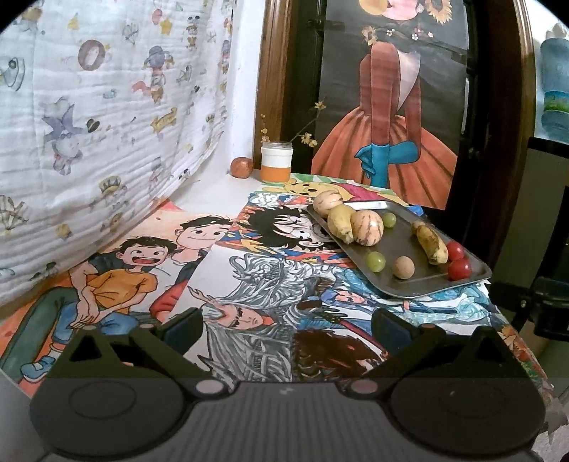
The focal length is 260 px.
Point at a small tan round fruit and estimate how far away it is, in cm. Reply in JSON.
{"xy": [403, 267], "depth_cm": 28.5}
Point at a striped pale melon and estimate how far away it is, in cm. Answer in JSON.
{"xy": [367, 227], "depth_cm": 35.4}
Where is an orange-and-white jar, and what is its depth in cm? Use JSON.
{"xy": [276, 162], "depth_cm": 64.9}
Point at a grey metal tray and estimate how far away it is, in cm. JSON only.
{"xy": [402, 245], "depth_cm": 38.1}
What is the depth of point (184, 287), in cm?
24.2
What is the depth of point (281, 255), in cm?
31.9
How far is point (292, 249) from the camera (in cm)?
34.5
